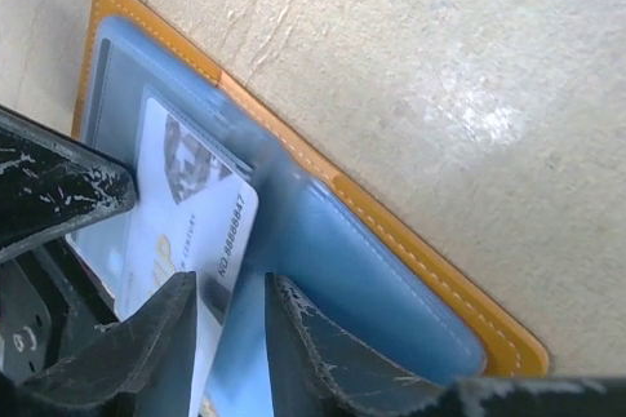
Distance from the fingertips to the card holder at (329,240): 3.1 centimeters.
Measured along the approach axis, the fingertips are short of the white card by 1.9 centimeters.
